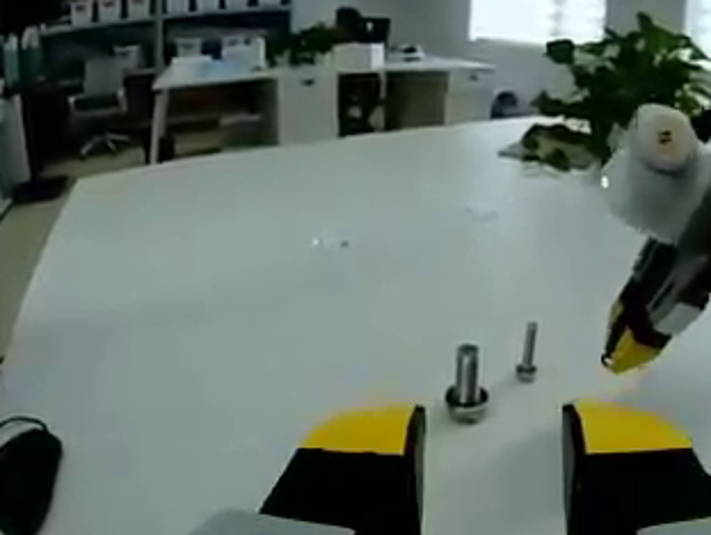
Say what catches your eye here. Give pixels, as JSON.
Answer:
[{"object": "dark mouse", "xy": [17, 476]}]

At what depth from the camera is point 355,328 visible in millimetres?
520

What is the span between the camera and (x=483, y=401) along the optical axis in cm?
38.3

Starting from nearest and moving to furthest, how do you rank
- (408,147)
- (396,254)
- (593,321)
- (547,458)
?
1. (547,458)
2. (593,321)
3. (396,254)
4. (408,147)

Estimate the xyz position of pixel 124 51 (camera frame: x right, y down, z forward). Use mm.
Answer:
(-2844, -2266, 4762)

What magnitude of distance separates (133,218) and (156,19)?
5078 millimetres

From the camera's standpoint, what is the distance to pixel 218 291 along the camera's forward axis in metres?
0.598

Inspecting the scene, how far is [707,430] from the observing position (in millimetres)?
316

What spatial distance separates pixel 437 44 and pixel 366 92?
1.410 meters

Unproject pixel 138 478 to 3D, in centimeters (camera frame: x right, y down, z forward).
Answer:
(-18.8, 17.4, 34.2)

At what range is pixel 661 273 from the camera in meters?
0.285

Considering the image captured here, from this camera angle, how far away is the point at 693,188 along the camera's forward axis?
0.219 m

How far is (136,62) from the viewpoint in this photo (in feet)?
15.942

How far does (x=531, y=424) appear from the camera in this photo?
1.221 ft

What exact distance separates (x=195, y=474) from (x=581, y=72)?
110.0 centimetres

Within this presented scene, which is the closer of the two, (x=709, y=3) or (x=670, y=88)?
(x=670, y=88)

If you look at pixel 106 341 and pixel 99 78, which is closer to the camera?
pixel 106 341

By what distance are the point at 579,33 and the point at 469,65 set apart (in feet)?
2.921
